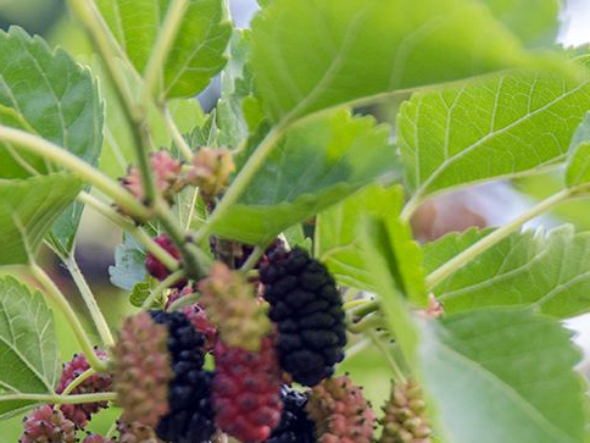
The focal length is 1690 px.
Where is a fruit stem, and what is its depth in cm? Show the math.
Location: (66, 313)
Opposite edges: (33, 264), (101, 367)
Size in pixels = √((101 - 33)² + (367 - 264)²) = 123 px
True size ≈ 2.1 cm
Distance = focal length · true size / size in pixels = 1690 · 2.1 / 123 = 28.9 cm
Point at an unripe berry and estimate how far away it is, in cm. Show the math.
Location: (142, 370)
Opposite edges: (140, 314), (143, 424)
Size in pixels = √((143 - 140)² + (424 - 314)²) = 110 px
True size ≈ 1.8 cm
Distance = focal length · true size / size in pixels = 1690 · 1.8 / 110 = 27.7 cm
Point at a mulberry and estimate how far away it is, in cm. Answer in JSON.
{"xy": [185, 383], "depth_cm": 28.1}
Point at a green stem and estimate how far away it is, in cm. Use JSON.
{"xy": [68, 165], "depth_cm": 26.9}
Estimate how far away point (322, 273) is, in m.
0.284
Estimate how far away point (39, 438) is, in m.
0.303
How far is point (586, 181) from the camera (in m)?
0.293
